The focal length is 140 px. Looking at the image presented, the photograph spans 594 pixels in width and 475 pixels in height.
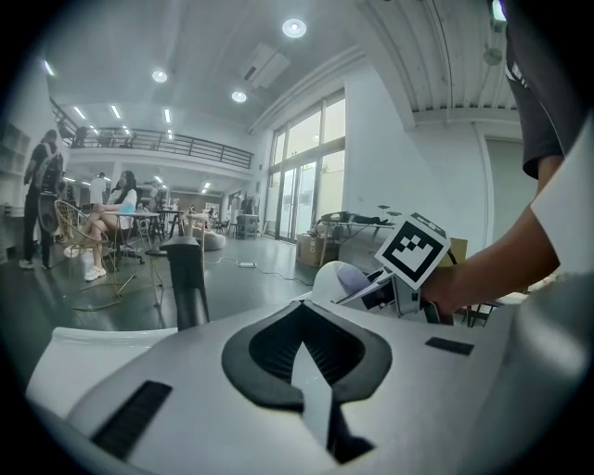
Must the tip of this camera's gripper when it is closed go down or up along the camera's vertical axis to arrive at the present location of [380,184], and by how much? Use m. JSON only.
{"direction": "up", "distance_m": 0.889}

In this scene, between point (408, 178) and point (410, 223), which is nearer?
point (410, 223)

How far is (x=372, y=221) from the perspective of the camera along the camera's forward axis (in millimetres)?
1562

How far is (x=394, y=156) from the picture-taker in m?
1.805

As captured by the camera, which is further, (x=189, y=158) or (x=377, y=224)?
(x=189, y=158)

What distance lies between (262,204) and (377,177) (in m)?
3.957

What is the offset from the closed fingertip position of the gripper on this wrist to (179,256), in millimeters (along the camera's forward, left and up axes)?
(21, 143, 29)

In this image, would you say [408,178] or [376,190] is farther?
[376,190]

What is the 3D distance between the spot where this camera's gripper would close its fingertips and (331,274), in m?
0.134

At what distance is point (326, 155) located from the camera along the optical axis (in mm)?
3185

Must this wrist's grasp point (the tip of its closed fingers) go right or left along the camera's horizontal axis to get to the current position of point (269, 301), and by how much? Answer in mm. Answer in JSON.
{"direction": "left", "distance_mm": 252}

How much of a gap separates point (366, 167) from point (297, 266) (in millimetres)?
2064

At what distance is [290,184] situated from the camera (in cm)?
413.7

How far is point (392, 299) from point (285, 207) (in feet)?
14.166

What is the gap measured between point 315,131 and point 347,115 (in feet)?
4.342

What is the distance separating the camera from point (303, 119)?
3759 mm

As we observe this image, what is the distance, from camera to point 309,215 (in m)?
3.615

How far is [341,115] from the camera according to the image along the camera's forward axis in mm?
2796

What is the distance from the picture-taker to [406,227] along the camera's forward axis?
0.139 metres

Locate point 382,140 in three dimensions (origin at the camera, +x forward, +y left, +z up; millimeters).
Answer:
(1905, -1444, 1619)

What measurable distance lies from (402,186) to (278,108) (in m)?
4.664

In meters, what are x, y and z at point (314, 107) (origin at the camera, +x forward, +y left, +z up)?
(3.411, -0.494, 3.958)

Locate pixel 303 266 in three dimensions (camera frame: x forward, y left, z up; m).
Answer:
(2.117, -0.090, -0.485)

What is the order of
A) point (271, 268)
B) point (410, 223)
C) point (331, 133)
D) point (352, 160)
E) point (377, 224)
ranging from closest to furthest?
1. point (410, 223)
2. point (377, 224)
3. point (271, 268)
4. point (352, 160)
5. point (331, 133)

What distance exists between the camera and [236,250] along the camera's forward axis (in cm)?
265.0

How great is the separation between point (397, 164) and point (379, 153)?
0.389m

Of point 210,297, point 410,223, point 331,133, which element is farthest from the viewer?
point 331,133
